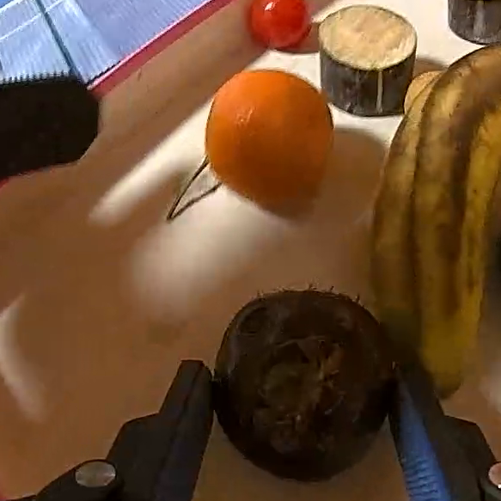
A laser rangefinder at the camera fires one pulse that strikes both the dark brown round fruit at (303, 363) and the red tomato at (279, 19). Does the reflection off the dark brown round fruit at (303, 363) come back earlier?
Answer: yes
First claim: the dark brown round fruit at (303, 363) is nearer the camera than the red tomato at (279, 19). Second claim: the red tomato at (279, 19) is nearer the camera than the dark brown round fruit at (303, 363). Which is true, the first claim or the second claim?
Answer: the first claim
